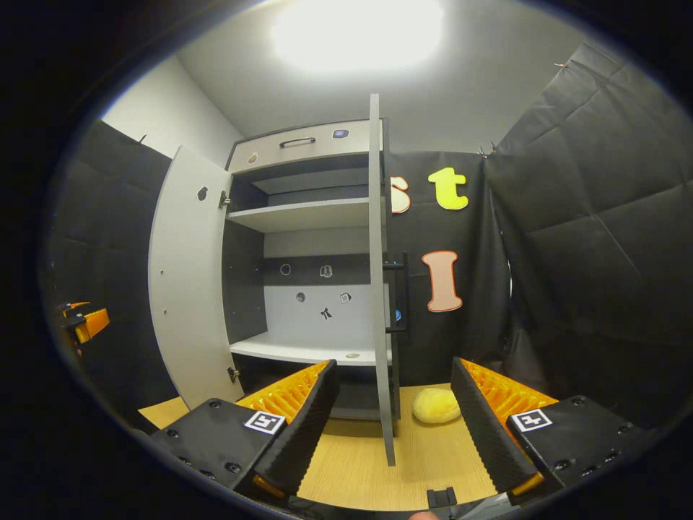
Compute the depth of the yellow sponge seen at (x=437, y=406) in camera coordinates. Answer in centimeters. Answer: 56 centimeters
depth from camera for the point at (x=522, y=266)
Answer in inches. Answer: 29 inches
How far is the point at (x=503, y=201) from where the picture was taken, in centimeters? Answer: 86 centimeters
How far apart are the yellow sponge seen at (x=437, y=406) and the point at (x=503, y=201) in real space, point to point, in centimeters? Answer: 100 centimeters
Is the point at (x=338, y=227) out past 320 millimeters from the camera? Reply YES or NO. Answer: YES
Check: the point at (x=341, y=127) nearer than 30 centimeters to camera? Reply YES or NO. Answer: NO
